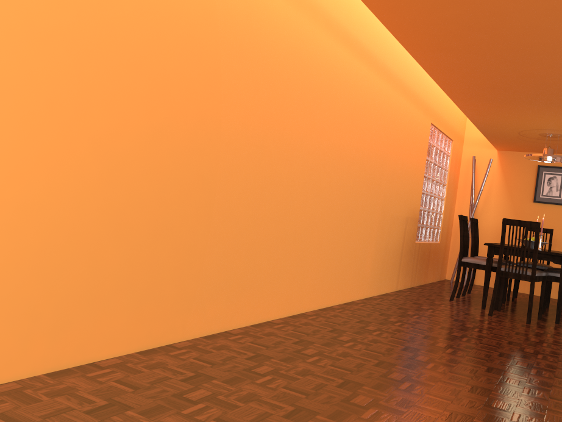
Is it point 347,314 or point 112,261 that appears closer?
point 112,261

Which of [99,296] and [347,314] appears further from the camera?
[347,314]

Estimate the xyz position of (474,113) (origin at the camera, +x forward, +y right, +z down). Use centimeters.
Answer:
(486, 174, -88)

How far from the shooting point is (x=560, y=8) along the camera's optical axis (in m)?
2.44

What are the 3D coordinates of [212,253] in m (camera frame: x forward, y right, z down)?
(2.55, -0.32, 0.20)

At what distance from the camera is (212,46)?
7.74 ft

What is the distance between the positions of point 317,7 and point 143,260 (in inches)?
73.4

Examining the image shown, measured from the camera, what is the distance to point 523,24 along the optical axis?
267 cm

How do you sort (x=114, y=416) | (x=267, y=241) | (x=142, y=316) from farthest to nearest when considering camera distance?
(x=267, y=241)
(x=142, y=316)
(x=114, y=416)

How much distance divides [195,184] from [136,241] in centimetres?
40

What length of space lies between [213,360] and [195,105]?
3.51ft

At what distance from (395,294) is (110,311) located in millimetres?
3336

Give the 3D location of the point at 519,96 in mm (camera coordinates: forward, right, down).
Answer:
(4047, 1789, -864)

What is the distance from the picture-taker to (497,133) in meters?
5.65

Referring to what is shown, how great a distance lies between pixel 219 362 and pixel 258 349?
307mm

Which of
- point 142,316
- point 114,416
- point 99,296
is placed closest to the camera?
point 114,416

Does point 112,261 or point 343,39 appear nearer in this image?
point 112,261

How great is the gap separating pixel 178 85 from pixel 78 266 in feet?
2.71

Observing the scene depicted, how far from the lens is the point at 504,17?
262cm

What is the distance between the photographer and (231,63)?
2498mm

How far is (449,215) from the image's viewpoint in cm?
678

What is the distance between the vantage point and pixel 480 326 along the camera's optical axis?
3.83 m

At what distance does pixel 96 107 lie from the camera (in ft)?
6.10
